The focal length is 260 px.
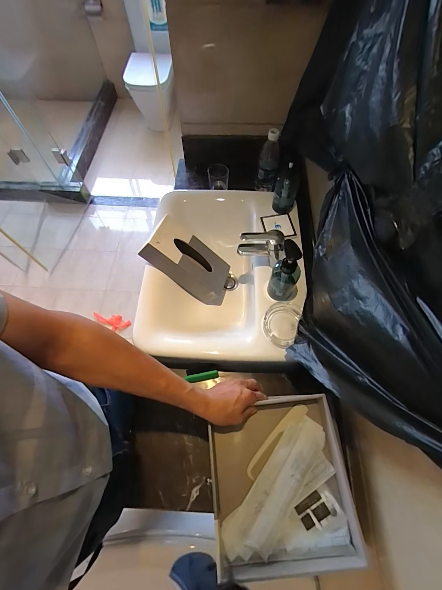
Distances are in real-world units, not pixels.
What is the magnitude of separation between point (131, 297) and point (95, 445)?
1.38 meters

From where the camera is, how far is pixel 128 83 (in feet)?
6.23

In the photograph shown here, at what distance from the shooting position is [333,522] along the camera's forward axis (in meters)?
0.42

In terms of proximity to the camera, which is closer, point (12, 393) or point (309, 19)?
point (12, 393)

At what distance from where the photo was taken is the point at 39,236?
1813mm

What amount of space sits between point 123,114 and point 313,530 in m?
2.84

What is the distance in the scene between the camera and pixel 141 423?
618 mm

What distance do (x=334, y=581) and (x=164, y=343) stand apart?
1.36 meters

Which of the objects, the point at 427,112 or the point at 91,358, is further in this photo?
the point at 91,358

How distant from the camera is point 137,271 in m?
1.65

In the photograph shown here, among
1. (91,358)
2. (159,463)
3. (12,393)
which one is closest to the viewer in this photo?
(12,393)

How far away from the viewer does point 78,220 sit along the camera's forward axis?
1844mm

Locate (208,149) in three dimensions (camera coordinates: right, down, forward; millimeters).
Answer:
(-46, -535, 943)

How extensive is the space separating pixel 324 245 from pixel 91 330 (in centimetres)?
41.2

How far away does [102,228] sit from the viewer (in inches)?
84.27

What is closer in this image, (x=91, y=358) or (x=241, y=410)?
(x=91, y=358)

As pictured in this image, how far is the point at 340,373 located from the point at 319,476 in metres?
0.19

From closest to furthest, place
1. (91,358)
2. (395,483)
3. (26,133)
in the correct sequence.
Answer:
(91,358), (395,483), (26,133)

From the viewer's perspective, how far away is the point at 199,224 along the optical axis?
0.90 metres

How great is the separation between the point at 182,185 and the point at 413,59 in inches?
32.92

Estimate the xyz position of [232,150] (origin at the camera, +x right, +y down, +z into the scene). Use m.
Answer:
(0.044, -0.538, 0.956)

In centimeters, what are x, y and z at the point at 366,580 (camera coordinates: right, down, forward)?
(59.5, 116.5, 104.4)

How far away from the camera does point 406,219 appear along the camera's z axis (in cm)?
28.9
